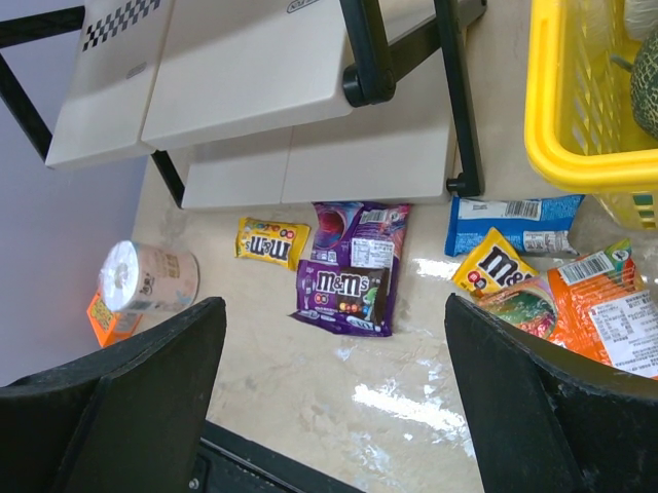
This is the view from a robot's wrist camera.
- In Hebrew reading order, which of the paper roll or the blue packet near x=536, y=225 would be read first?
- the blue packet
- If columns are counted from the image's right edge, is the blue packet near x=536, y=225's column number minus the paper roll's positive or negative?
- negative
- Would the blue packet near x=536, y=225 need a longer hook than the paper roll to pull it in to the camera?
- no
